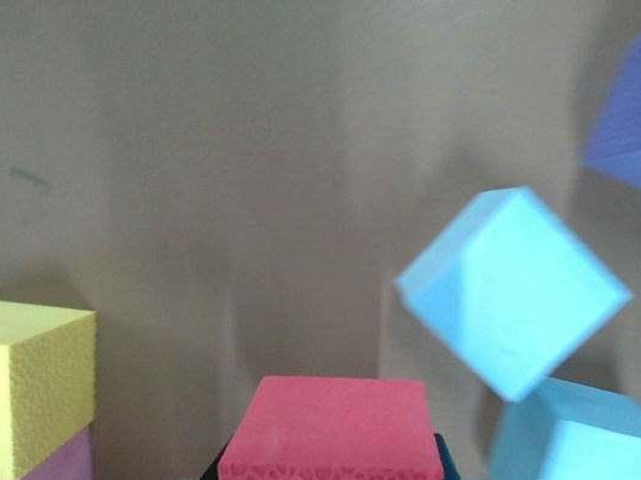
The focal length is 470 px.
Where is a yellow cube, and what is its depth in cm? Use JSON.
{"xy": [30, 387], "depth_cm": 19.7}
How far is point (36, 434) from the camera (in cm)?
20.5
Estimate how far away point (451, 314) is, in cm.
18.0
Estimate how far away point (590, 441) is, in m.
0.189
